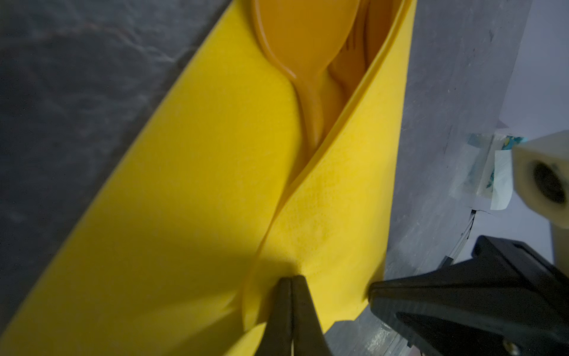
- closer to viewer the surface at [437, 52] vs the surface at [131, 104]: The surface at [131, 104]
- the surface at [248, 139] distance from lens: 6.6 cm
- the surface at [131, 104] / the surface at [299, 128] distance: 5.1 cm
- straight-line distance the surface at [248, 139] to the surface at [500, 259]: 16.3 cm
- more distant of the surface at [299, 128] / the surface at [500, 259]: The surface at [500, 259]
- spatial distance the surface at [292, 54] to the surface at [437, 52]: 14.8 cm
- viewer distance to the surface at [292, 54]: 6.5 cm
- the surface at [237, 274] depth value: 7.7 cm
